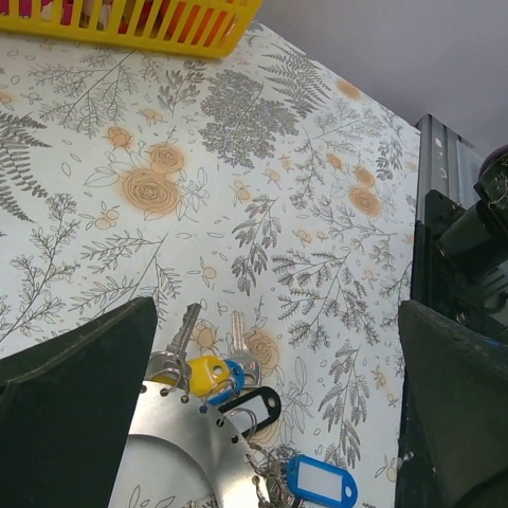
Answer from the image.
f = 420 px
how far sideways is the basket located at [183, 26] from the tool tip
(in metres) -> 0.090m to the left
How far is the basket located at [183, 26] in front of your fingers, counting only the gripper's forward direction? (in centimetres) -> about 32.6cm
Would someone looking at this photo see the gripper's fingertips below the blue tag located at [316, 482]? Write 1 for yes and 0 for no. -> 0
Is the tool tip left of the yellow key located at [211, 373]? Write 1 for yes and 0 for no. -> 0
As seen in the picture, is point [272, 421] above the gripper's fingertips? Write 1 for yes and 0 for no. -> 0
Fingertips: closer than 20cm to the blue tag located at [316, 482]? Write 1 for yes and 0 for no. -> 1
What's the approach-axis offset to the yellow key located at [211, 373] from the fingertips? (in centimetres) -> about 2.1cm
